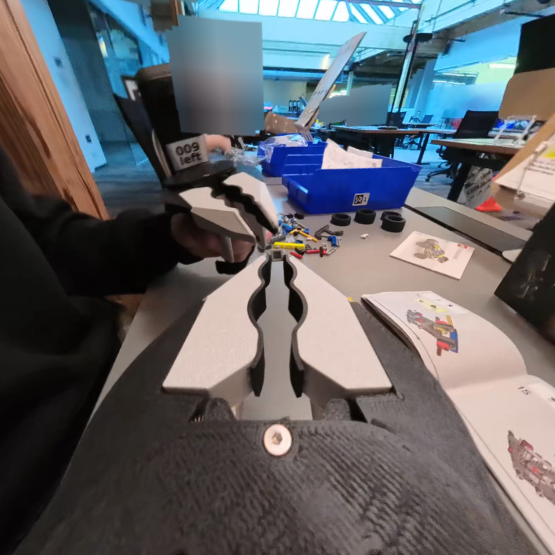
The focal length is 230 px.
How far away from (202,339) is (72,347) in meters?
0.22

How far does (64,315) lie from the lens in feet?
0.71

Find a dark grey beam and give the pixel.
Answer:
(278,237)

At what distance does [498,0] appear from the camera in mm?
4214

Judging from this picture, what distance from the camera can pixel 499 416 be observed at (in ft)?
0.61

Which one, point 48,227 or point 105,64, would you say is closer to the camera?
point 48,227

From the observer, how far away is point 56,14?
3415mm

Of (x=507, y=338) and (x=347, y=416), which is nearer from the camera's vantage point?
(x=347, y=416)

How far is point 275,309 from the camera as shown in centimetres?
28.7

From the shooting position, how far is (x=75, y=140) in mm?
708

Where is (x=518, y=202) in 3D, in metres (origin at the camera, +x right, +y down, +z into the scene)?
(0.356, -0.111, 0.344)

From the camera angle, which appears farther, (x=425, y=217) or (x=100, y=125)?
(x=100, y=125)

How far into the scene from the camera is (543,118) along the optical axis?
53.08 inches

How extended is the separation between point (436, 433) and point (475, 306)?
1.070ft

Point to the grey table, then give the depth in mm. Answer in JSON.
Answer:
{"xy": [360, 270], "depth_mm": 364}

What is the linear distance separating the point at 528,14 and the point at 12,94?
774.6cm

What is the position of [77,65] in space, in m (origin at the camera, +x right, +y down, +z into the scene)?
(-3.233, -3.429, 3.761)

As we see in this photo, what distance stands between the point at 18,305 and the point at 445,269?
50.4 centimetres

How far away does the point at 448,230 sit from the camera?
0.50m

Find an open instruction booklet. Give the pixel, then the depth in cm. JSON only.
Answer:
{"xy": [432, 336], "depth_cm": 22.7}
